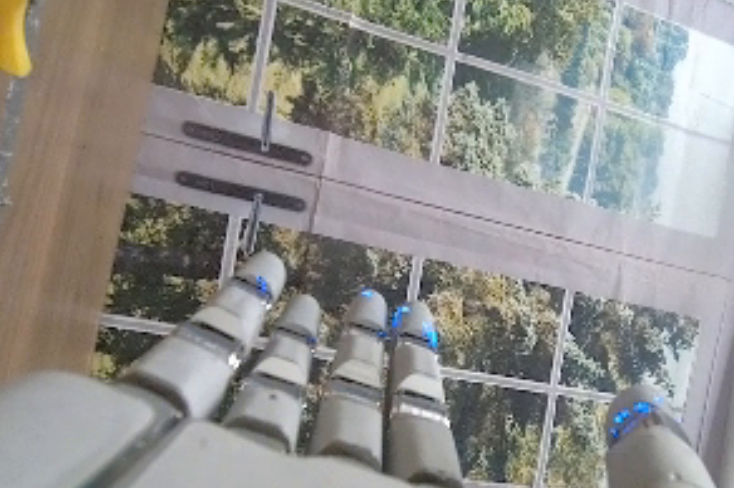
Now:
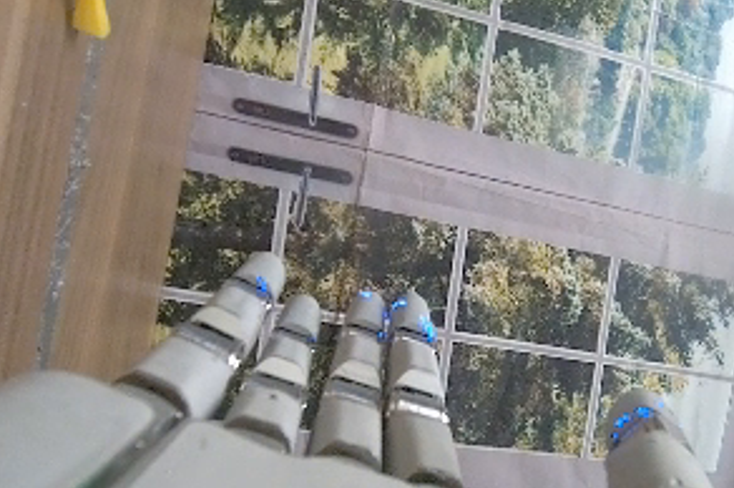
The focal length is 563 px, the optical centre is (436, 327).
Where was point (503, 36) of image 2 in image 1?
[461, 68]
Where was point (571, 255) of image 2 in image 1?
[527, 286]
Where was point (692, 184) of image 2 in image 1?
[645, 219]
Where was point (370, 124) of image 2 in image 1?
[325, 152]
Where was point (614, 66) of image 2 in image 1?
[570, 102]
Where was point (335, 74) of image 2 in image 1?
[290, 100]
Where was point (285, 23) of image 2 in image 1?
[238, 48]
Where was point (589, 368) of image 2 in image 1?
[542, 398]
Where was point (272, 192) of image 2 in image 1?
[222, 218]
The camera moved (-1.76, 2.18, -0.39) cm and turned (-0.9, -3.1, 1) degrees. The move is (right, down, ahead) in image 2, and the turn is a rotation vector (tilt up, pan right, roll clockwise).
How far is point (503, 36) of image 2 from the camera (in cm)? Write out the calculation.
In image 1: (461, 68)
Lens distortion: small, but non-square pixels can throw off triangulation
Depth ≈ 63.8 cm
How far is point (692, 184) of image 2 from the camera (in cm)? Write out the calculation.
In image 1: (645, 219)
Lens distortion: small, but non-square pixels can throw off triangulation
Depth ≈ 70.5 cm
